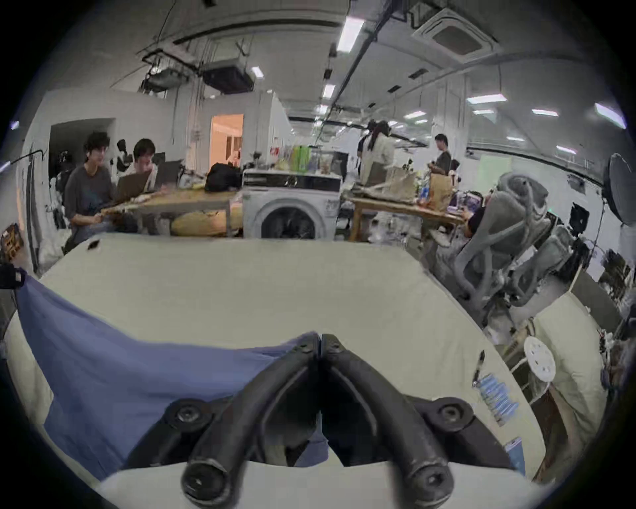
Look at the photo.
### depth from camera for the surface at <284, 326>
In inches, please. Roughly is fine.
around 16 in

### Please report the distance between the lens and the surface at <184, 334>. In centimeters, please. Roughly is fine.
around 33 cm

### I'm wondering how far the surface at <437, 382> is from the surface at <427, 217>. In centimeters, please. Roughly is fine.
around 109 cm

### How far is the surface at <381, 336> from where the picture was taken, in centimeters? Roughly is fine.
around 41 cm

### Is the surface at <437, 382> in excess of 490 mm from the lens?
no

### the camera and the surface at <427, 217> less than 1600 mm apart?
yes

